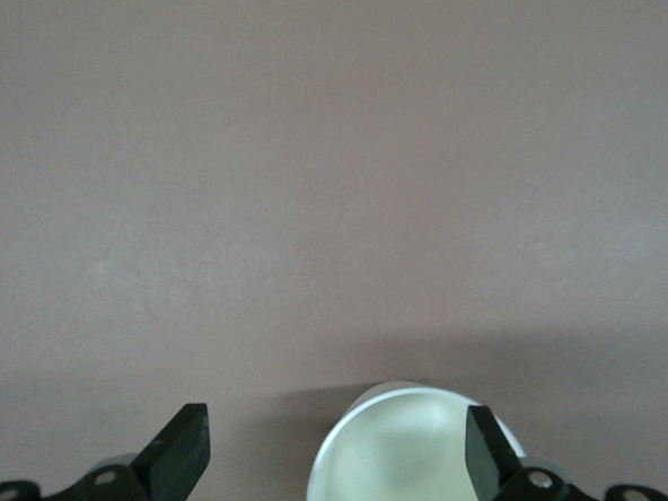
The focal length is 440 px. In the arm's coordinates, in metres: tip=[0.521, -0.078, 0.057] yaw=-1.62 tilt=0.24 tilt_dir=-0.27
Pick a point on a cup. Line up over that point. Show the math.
Cup: pixel (389, 465)
Where the gripper would land: (337, 424)
Gap right in the picture ~ 0.026 m
Gap up in the picture ~ -0.032 m
Picture right, in the arm's axes = (cos(yaw), sin(yaw)) = (cos(-1.62), sin(-1.62)) = (-0.049, -0.999)
Picture up, in the arm's axes = (-sin(yaw), cos(yaw)) = (0.999, -0.049)
Move = gap right * picture right + gap up * picture up = 0.026 * (-0.049, -0.999) + (-0.032) * (0.999, -0.049) = (-0.033, -0.024) m
Target = tip + move = (0.521, -0.078) + (-0.033, -0.024) = (0.488, -0.102) m
Length of the move = sqrt((-0.033)**2 + (-0.024)**2) = 0.041 m
Lined up to begin with (within 0.02 m)? 0.041 >= 0.02, so no
